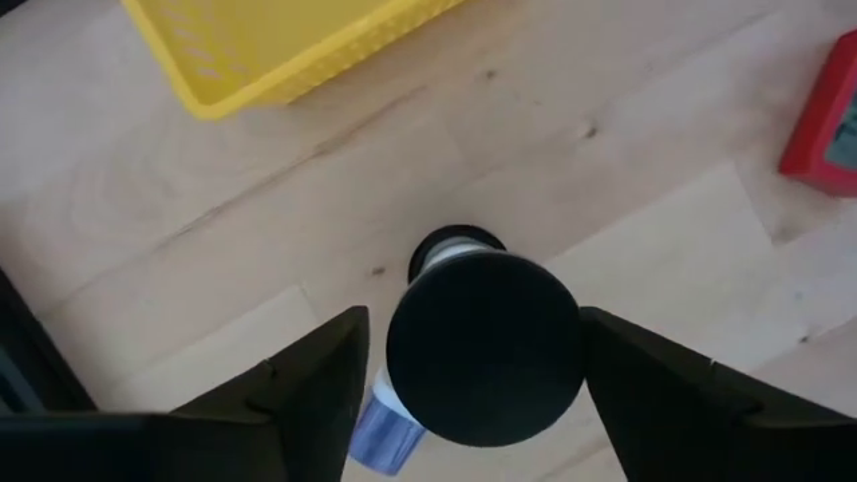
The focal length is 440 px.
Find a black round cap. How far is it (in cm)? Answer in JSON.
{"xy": [486, 336], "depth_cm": 9.3}
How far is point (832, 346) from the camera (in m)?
0.197
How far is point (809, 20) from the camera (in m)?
0.181
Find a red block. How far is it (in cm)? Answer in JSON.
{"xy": [820, 158], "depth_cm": 17.4}
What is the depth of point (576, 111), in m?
0.186
